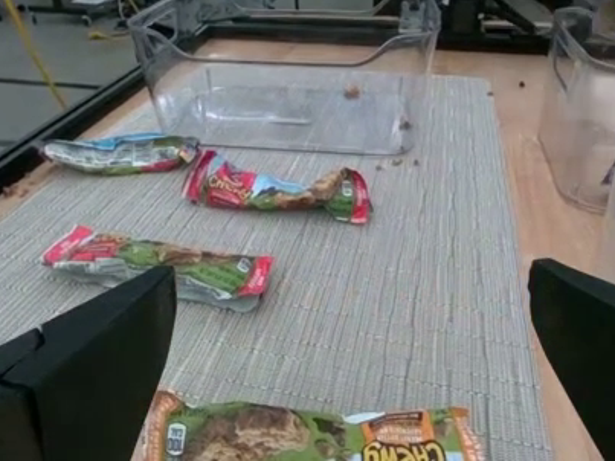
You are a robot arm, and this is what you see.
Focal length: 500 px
Hand cam up/down from the gripper axis for the tan bar at (315, 437):
down
lateral gap from the jaws to the tan bar at (315, 437):
0.6 centimetres left
